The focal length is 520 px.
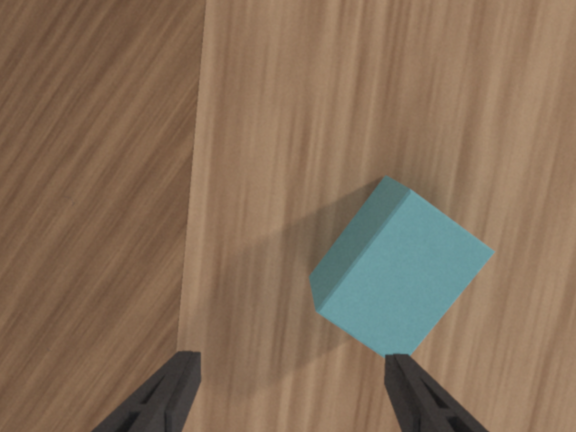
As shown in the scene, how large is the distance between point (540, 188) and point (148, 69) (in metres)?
0.190

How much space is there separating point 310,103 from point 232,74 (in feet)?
0.123

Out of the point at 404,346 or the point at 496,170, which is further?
the point at 496,170

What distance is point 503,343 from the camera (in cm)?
26.2

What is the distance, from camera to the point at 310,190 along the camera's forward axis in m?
0.244

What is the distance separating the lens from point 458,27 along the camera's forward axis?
9.11 inches

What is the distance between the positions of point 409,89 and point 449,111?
0.071ft

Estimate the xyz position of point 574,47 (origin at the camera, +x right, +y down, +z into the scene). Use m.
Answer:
(0.129, -0.076, 0.234)

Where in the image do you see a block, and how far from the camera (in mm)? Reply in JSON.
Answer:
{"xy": [395, 270], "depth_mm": 204}

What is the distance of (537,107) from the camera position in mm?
239

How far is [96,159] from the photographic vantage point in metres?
0.240

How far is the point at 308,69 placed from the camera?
0.233 metres

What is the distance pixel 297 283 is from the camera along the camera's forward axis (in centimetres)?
25.3

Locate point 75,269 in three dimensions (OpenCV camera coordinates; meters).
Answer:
(-0.103, 0.026, 0.250)

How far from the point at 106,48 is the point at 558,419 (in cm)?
28.9

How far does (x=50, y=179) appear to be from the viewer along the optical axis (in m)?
0.241

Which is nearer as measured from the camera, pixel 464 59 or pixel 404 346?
pixel 404 346
